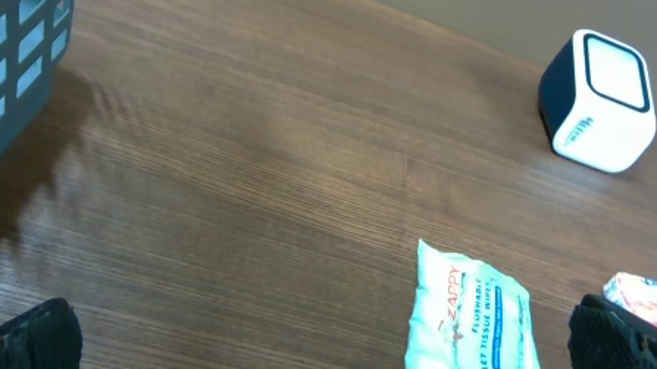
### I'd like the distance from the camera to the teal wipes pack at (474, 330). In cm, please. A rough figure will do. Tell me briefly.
Somewhere near 26 cm.

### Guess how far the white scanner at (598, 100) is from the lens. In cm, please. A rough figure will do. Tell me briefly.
I'd say 44 cm.

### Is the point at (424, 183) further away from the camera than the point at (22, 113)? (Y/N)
Y

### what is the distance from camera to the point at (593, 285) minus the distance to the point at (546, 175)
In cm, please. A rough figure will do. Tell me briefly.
That's about -8 cm.

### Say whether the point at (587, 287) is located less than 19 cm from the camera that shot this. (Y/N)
N

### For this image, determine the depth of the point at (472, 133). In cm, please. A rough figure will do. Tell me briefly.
I'd estimate 44 cm.

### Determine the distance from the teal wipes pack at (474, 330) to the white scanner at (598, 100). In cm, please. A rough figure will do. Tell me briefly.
29 cm

